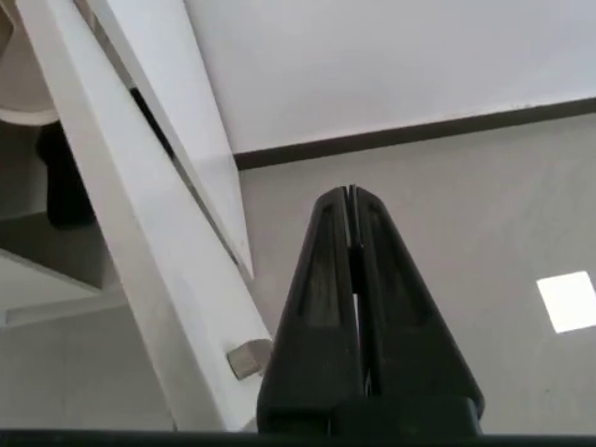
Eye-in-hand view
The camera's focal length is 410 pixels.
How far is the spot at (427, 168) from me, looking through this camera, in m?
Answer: Around 0.997m
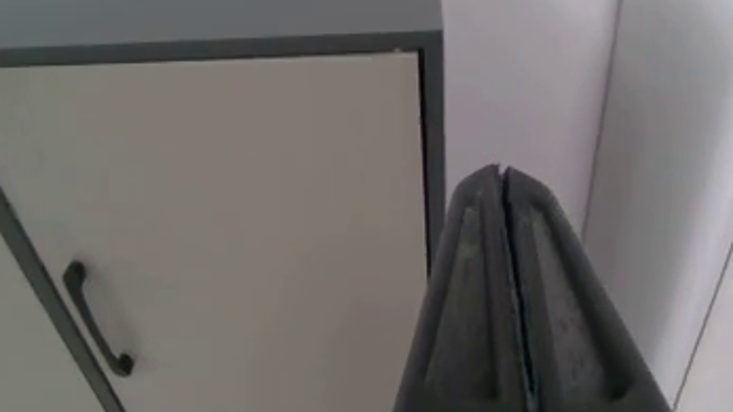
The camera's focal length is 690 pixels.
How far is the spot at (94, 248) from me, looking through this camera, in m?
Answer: Around 0.433m
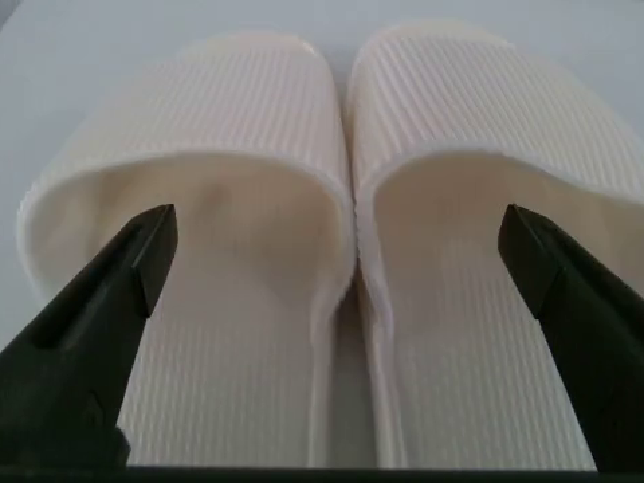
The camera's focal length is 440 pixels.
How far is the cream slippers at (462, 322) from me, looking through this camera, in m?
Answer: Around 0.178m
